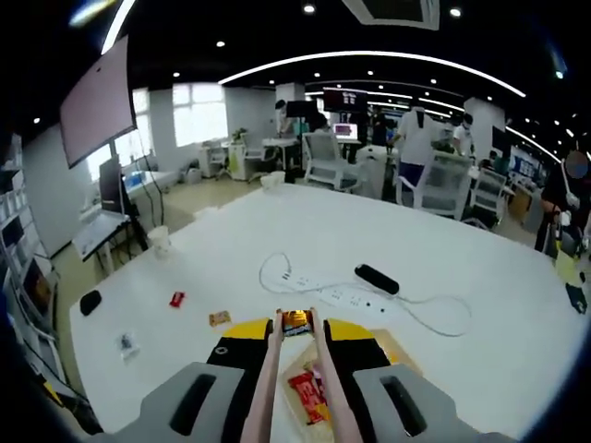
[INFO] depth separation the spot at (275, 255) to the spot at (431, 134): 1.00 metres.
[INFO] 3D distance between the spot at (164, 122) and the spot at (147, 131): 0.51 metres.
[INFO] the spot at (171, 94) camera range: 3.20 metres.
